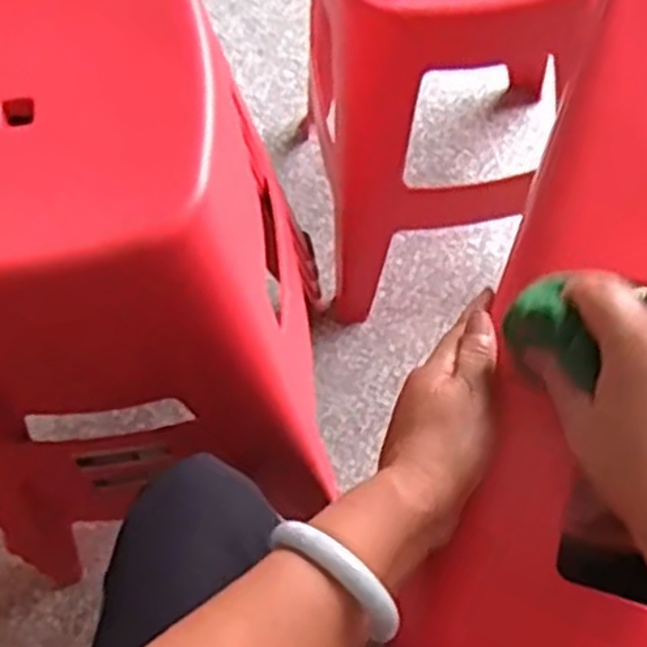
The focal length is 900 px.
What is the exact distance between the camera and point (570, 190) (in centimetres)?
50.7

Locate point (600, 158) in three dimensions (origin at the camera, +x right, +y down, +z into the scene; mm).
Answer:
(156, -91, 508)

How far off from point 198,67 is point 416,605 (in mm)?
414

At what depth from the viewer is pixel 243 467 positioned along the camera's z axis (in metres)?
0.822

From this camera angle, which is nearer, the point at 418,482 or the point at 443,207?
the point at 418,482

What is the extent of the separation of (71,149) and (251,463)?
1.032 ft

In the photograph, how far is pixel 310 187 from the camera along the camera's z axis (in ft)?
4.520

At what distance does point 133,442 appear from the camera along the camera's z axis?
818mm

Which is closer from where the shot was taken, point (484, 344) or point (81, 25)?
point (484, 344)

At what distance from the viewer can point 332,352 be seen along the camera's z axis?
1229 mm

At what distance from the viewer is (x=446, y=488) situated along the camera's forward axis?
1.415 ft

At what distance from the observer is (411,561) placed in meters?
0.424

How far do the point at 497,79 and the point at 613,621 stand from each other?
1125 millimetres

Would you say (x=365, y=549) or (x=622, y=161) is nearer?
(x=365, y=549)

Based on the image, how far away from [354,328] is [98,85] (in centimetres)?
62.4

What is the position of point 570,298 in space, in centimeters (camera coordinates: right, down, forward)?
(12.2, -1.2, 43.9)

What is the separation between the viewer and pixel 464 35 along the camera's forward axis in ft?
2.909

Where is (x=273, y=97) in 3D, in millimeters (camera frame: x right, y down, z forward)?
(-74, -343, 1434)

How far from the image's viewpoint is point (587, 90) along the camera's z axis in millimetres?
530

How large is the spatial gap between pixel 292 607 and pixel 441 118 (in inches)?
44.03

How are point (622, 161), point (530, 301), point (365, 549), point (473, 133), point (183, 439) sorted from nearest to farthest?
point (365, 549) → point (530, 301) → point (622, 161) → point (183, 439) → point (473, 133)

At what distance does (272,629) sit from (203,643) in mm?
30

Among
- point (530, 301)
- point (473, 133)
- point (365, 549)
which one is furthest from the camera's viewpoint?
point (473, 133)
